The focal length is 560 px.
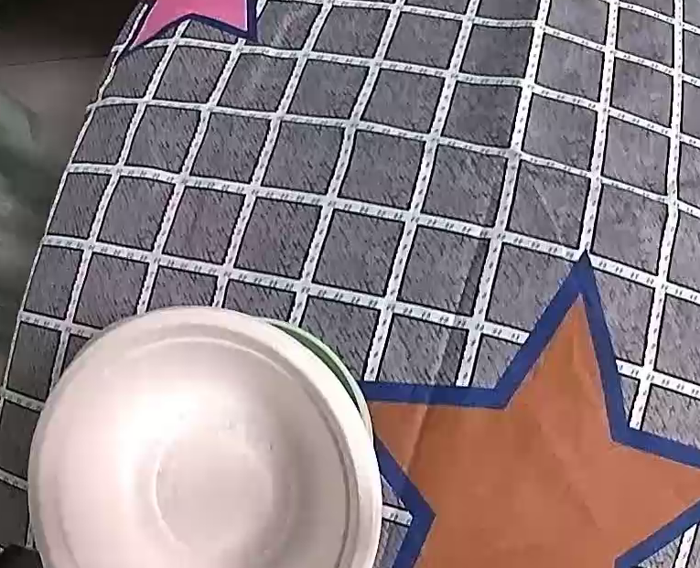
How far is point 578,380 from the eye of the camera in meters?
0.269

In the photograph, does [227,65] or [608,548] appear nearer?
[608,548]

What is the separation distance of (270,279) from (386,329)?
7.1 centimetres

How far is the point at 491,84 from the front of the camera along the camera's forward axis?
0.311 meters

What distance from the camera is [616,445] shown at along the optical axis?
10.16 inches

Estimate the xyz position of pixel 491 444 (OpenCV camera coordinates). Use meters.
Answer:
(0.072, 0.080, 0.269)

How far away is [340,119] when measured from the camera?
323mm

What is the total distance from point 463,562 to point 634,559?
95 mm

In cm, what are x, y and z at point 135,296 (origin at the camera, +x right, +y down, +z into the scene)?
(-13.2, 0.3, 33.1)

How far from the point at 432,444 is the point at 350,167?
0.159 meters

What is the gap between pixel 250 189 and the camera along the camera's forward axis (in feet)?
1.068

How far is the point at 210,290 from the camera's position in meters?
0.319

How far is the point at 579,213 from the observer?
287 mm

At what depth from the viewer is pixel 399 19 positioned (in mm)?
336

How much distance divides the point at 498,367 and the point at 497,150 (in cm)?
12.0

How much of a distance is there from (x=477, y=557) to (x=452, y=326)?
4.80 inches

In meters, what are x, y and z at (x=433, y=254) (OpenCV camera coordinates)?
(0.044, -0.016, 0.300)

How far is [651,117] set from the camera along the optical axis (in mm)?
290

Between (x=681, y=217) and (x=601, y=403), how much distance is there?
11.6 cm

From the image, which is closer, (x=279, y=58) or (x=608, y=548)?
(x=608, y=548)
